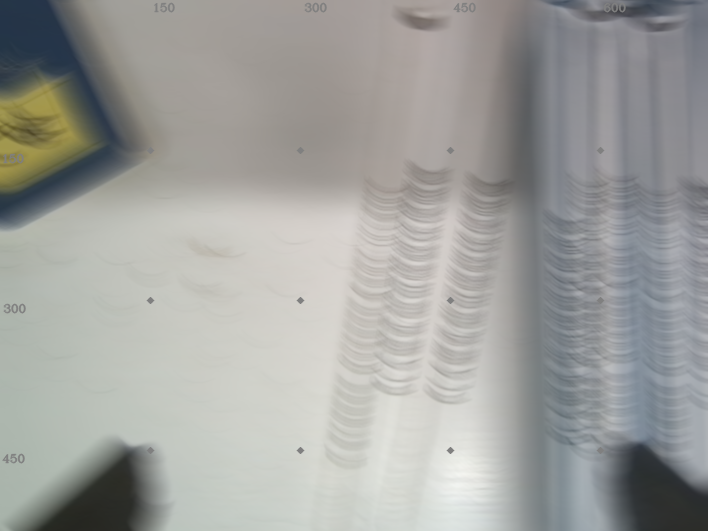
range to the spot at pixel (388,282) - 202mm
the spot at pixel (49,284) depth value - 205mm
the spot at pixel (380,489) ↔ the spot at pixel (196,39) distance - 195mm
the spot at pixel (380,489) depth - 214mm
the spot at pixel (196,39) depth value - 191mm
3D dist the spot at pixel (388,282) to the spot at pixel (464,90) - 84mm
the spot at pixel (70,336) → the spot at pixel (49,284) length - 22mm
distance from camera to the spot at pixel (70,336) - 208mm
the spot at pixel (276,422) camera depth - 212mm
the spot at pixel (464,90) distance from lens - 191mm
